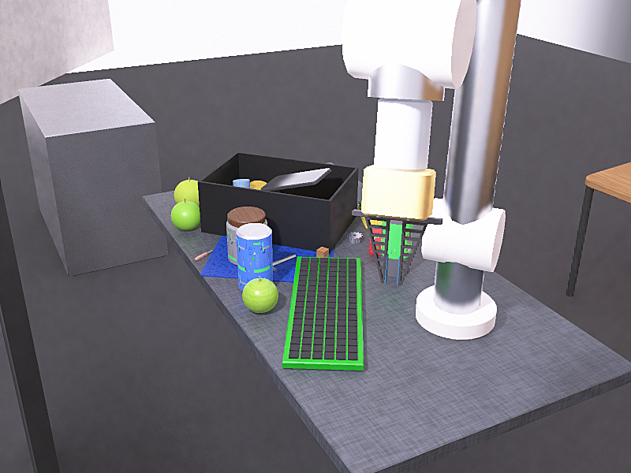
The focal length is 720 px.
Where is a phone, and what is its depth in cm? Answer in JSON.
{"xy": [296, 180], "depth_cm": 156.9}
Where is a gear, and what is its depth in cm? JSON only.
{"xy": [354, 238], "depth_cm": 155.3}
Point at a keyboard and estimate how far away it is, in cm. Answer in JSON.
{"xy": [325, 315], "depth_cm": 127.7}
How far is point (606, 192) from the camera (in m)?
2.385
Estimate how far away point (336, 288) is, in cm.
135.4
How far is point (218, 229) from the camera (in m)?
1.584
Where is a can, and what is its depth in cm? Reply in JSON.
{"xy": [254, 253], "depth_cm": 132.4}
